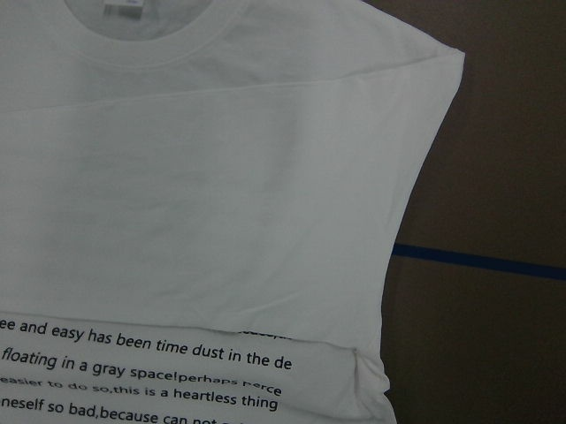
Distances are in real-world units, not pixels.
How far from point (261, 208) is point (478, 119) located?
19.6cm

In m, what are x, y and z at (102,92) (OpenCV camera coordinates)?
(-0.146, -0.095, 0.329)

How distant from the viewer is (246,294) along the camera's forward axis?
0.325 metres

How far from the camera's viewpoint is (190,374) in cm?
31.8

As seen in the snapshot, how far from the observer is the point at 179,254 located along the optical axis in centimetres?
32.5

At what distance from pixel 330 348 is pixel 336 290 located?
1.81 inches

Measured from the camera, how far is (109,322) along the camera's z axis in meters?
0.322

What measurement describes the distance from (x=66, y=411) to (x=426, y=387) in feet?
0.954

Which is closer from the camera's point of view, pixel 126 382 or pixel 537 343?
pixel 126 382

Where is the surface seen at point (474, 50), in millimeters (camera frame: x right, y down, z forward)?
(159, -134, 342)

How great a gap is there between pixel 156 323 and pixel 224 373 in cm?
6.6

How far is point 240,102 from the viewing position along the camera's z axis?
1.089ft

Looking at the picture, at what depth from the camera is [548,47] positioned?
1.129ft

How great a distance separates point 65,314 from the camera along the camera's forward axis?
32.1cm

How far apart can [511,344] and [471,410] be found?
0.063 meters

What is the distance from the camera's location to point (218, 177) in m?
0.329

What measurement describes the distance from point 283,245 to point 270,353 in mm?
86

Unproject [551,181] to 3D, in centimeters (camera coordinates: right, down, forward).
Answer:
(22.5, -2.5, 34.3)

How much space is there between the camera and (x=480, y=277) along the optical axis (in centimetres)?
33.9

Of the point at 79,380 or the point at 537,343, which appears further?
the point at 537,343
